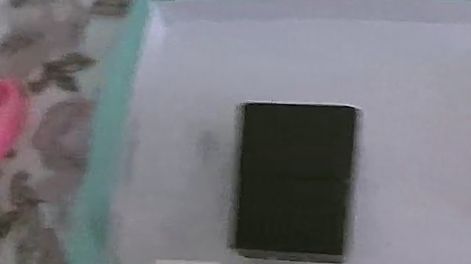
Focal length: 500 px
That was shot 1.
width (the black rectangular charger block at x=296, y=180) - 3.7 cm
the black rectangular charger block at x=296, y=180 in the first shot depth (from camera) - 16.0 cm
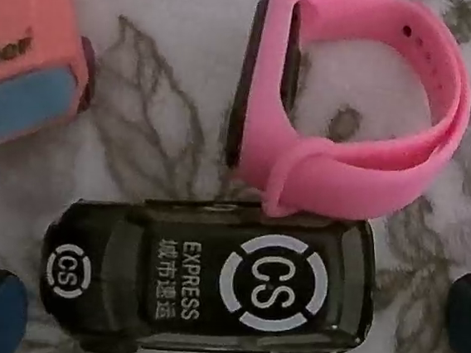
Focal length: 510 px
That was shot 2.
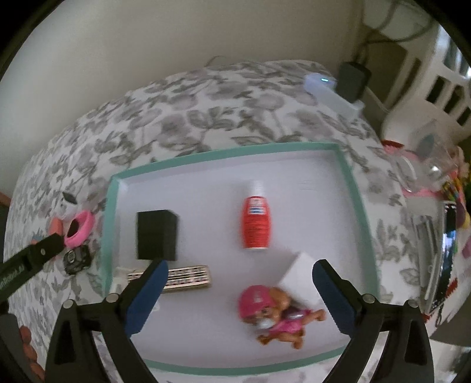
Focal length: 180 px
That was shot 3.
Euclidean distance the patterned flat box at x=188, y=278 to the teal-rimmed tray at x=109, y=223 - 12.3 cm
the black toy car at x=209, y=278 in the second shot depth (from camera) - 8.7 cm
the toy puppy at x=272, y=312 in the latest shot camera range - 12.9 cm
